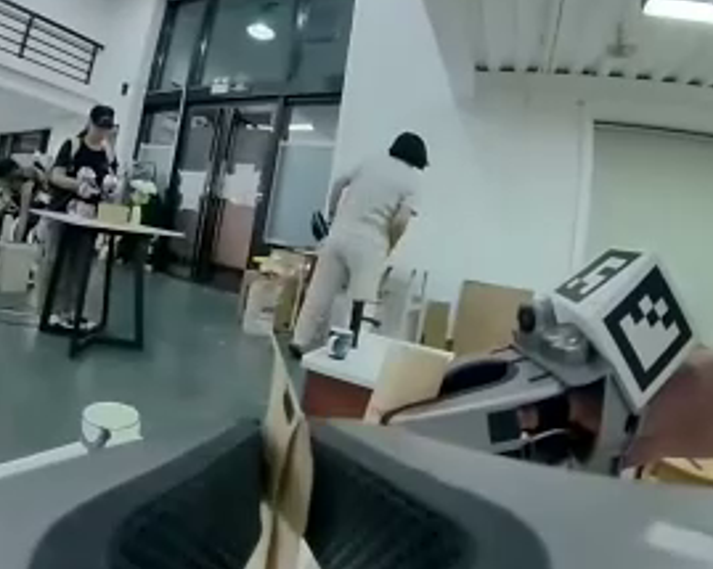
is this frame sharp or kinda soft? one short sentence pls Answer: It's soft and a bit blurry, with little fine detail on the people in the background.
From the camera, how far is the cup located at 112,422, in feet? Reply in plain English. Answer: The cup located at 112,422 has a depth from the camera of 1.4 feet.
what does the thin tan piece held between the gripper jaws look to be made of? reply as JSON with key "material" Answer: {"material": "cardboard"}
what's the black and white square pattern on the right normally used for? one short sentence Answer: It's a fiducial marker, normally used so a camera can track position and orientation.
